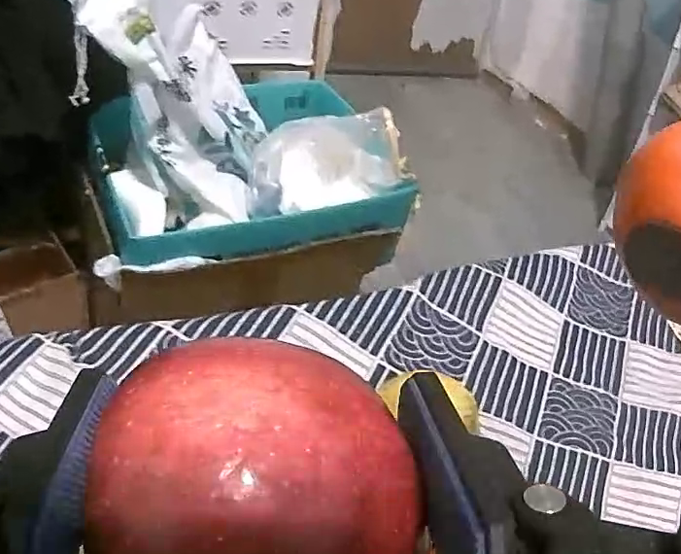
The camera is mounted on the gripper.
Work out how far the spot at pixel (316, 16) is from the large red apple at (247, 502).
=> 32.7 inches
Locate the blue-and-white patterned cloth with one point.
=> (596, 347)
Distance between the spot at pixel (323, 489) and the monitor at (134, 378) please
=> No monitor in this image
